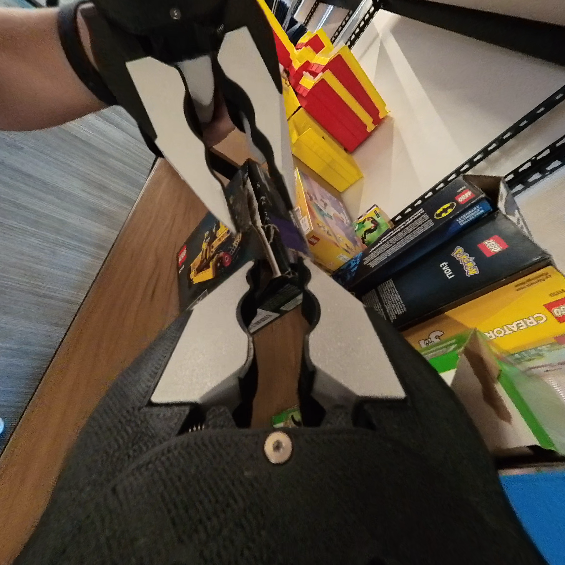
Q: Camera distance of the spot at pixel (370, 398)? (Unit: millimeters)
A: It's roughly 63 millimeters from the lens.
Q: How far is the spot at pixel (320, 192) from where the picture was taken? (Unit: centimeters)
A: I'd estimate 46.0 centimeters.
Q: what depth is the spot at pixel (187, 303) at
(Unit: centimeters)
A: 22.2 centimeters from the camera.
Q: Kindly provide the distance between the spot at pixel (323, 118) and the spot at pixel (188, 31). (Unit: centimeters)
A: Straight line: 92.4 centimeters.
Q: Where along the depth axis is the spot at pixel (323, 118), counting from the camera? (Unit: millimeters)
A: The camera is 894 millimeters from the spot at pixel (323, 118).
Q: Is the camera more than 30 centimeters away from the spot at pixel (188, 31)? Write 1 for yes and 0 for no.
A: 0
